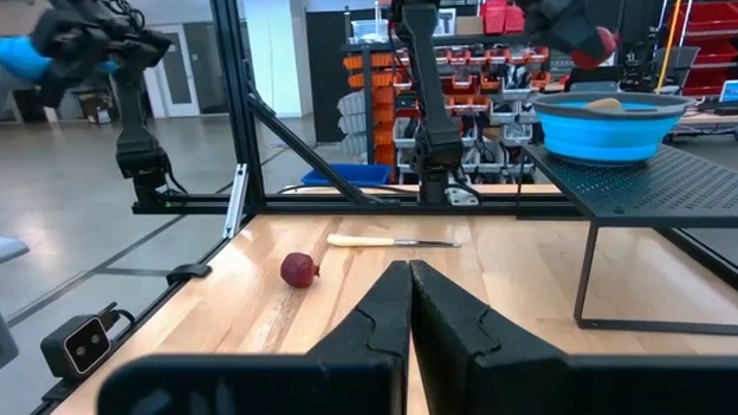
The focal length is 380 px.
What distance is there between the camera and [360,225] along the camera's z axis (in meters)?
0.709

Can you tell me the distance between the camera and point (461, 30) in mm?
2075

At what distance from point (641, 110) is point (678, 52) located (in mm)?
4000

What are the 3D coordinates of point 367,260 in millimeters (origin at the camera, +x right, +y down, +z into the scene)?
(-2, 82, 586)

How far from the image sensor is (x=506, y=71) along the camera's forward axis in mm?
2120

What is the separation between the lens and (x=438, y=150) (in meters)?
0.691

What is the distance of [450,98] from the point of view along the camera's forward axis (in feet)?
7.255

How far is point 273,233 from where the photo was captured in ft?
2.280

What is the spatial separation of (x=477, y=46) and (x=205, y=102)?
160.43 inches

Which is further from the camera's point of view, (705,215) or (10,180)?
(10,180)

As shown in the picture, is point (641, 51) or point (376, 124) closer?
point (376, 124)

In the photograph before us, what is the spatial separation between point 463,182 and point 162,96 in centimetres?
540.8

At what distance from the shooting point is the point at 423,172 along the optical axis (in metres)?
0.724

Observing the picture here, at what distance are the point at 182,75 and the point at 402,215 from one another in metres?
5.207

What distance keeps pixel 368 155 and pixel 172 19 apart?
372.0 centimetres

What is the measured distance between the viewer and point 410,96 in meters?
2.436

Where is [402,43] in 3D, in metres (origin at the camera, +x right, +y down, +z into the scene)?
(0.065, -0.316, 0.732)

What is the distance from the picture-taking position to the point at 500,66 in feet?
6.968

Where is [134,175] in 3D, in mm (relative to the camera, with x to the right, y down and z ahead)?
(-488, -66, 786)

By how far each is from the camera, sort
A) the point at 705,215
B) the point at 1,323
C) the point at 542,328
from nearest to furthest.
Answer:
the point at 705,215 < the point at 542,328 < the point at 1,323

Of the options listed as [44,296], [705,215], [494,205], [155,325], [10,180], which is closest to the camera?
[705,215]

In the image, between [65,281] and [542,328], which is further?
[65,281]

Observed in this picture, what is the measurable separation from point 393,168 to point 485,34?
969 millimetres
